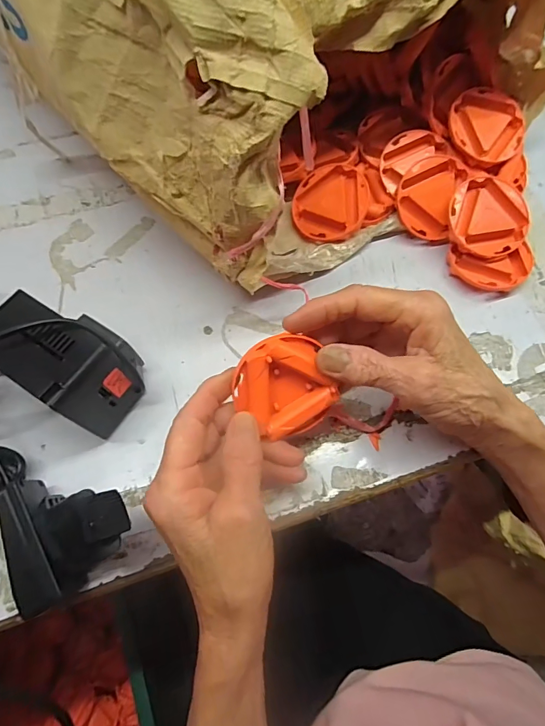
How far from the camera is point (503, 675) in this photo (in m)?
0.356

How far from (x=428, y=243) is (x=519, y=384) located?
0.446 ft

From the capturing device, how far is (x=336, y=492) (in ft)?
0.876

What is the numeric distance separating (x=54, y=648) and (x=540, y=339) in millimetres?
956

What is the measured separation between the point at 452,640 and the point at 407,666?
0.882 feet

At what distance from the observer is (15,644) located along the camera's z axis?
2.594 feet

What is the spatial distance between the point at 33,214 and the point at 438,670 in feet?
1.738

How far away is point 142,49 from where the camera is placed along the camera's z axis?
0.215 m

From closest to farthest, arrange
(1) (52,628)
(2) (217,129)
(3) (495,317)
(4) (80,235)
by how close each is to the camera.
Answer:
1. (2) (217,129)
2. (3) (495,317)
3. (4) (80,235)
4. (1) (52,628)

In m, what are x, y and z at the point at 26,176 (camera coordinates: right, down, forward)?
(-0.228, -0.174, 0.389)

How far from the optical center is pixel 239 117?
192 mm

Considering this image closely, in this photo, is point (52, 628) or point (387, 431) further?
point (52, 628)

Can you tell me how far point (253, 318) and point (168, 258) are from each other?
0.091 metres

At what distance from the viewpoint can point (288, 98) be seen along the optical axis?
0.183 meters

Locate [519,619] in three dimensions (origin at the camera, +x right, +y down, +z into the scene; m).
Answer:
(0.489, 0.504, 0.795)

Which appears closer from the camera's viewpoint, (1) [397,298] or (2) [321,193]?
(1) [397,298]

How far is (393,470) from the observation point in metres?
0.271

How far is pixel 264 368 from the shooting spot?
0.228 meters

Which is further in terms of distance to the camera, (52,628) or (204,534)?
(52,628)

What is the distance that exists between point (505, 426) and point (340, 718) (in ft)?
0.878

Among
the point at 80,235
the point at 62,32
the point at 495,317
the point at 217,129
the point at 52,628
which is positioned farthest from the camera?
the point at 52,628

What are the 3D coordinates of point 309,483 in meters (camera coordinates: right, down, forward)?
(0.025, 0.079, 0.270)

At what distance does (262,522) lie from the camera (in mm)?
206
